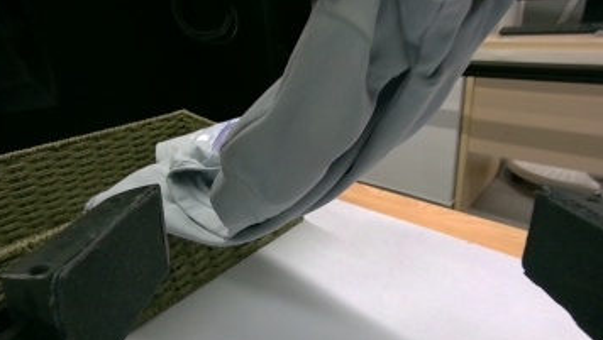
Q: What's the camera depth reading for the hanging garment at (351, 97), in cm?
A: about 15.0cm
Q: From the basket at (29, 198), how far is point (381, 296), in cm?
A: about 43.7cm
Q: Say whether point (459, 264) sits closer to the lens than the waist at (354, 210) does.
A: not in frame
